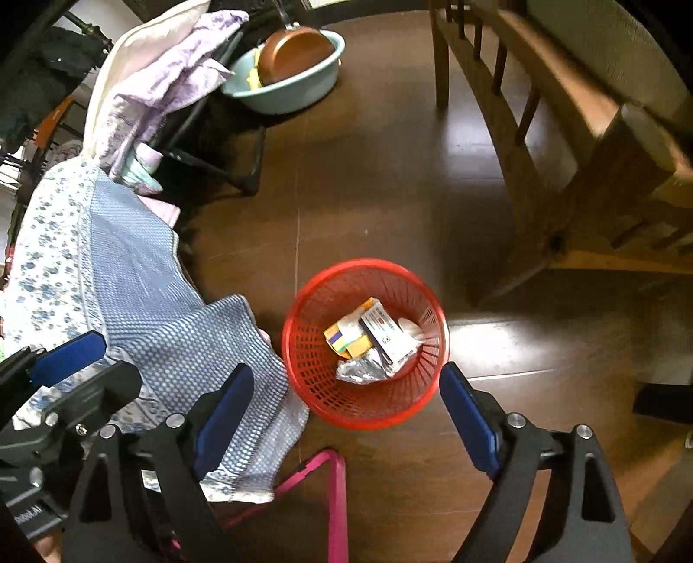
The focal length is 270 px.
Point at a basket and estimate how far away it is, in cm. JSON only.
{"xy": [340, 288], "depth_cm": 37.7}
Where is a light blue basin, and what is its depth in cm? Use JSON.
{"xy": [292, 94], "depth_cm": 55.2}
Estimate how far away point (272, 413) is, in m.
0.324
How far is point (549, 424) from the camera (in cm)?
35.7
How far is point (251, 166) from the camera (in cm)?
65.6
